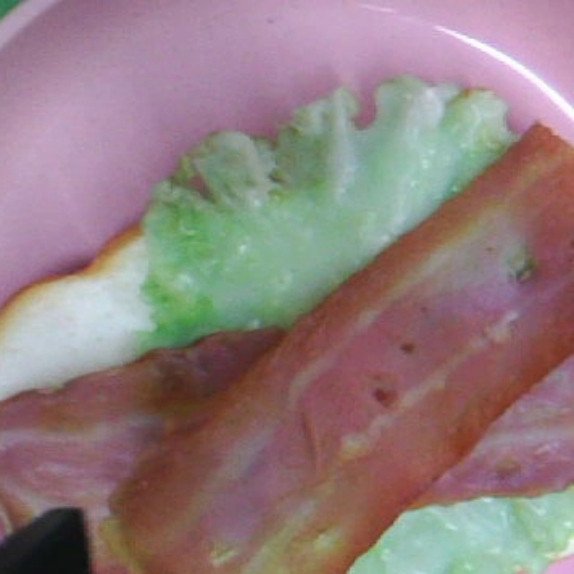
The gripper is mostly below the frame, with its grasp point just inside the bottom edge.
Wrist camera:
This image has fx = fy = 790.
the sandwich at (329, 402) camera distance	14.6 centimetres
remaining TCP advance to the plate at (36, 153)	7.3 centimetres
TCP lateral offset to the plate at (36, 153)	left 6.3 centimetres
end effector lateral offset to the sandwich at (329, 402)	left 0.1 centimetres
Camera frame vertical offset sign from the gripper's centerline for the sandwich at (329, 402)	up
